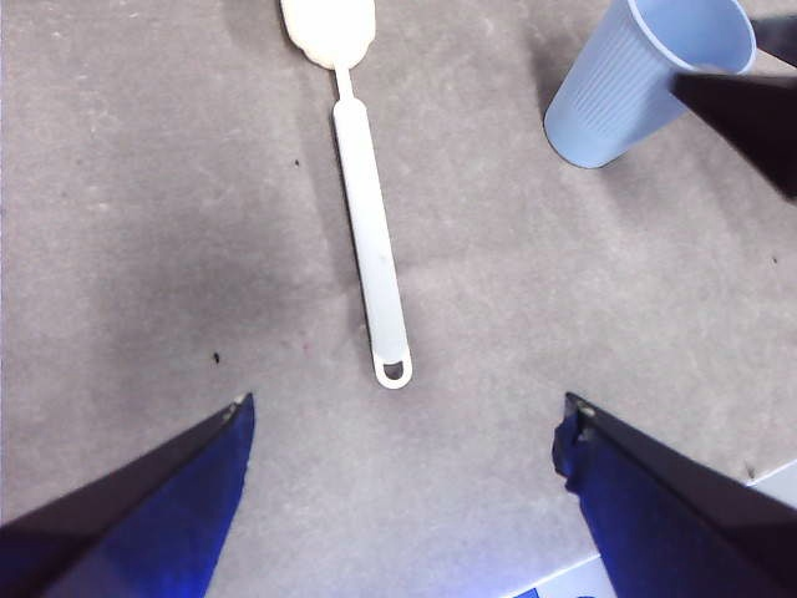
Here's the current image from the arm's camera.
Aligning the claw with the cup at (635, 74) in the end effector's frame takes 12cm right and 8cm up.
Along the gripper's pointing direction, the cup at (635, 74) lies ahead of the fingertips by 22cm.
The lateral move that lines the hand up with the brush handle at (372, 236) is 2cm left.
